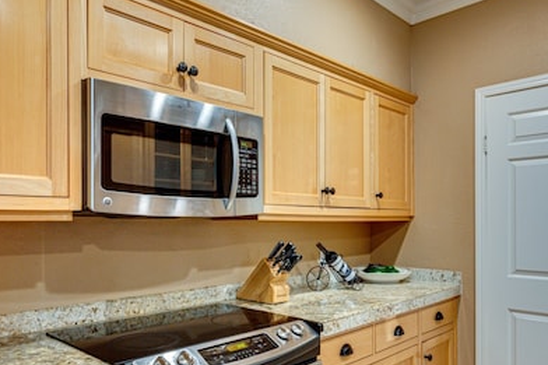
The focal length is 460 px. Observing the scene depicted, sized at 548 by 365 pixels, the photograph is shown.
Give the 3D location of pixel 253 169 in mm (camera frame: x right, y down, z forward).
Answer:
(-88, -49, 1972)

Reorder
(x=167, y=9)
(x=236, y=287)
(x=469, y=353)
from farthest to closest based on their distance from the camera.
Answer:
1. (x=469, y=353)
2. (x=236, y=287)
3. (x=167, y=9)

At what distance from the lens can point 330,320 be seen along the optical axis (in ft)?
6.00

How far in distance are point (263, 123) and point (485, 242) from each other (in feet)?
5.37

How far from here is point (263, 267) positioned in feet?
7.04

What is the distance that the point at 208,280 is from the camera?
217 cm

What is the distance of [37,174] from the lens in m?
1.36

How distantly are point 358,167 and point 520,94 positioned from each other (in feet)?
3.36

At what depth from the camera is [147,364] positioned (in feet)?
4.00

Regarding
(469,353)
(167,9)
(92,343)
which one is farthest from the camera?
(469,353)

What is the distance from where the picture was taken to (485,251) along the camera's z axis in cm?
279

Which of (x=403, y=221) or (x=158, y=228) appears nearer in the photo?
(x=158, y=228)

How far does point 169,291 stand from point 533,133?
2.17 m

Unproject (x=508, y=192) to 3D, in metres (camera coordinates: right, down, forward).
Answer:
(1.36, 0.07, 2.73)

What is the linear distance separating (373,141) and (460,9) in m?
1.08

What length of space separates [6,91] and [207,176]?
75cm

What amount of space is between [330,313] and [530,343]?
1.43 metres

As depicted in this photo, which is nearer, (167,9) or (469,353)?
(167,9)

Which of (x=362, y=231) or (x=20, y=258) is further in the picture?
(x=362, y=231)

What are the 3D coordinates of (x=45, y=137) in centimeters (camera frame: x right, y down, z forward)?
(-70, -13, 139)

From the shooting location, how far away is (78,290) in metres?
1.70

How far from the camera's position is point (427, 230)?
307 centimetres

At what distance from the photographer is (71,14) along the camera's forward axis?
1471mm
